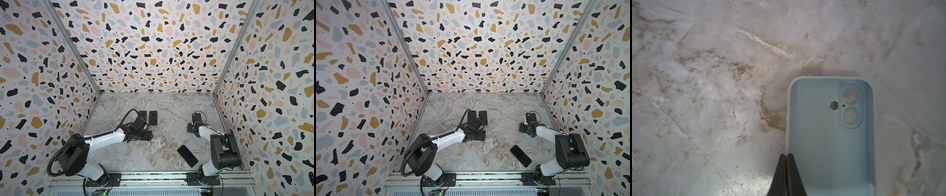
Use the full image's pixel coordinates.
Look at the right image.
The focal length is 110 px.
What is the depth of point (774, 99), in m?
0.112
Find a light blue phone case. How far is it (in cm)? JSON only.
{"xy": [831, 135], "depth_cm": 10.5}
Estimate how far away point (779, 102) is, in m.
0.111
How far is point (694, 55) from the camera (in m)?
0.122
